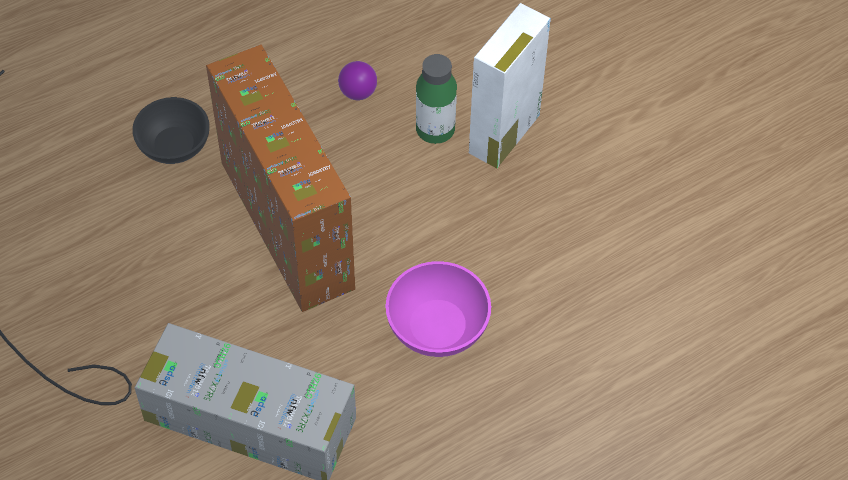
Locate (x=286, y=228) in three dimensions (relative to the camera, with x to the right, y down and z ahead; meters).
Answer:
(-0.129, -0.011, 1.540)

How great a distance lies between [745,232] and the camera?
5.558ft

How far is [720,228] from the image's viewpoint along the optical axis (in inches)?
66.79

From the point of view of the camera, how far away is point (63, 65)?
1804 millimetres

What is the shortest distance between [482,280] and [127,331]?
0.357 m

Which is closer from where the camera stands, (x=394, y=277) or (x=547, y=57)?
(x=394, y=277)

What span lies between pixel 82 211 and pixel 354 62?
0.327m

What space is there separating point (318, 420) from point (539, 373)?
0.776ft

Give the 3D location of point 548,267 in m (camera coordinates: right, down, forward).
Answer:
(0.126, 0.028, 1.669)

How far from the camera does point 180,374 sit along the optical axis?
1.520m

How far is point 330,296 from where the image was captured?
1.639 m

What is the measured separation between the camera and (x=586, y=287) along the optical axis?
1.656m

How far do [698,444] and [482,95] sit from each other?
0.404 metres

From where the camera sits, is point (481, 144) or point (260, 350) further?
point (481, 144)

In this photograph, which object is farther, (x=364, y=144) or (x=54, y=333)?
(x=364, y=144)

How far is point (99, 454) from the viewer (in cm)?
155.1

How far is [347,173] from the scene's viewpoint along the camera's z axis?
172.9 cm
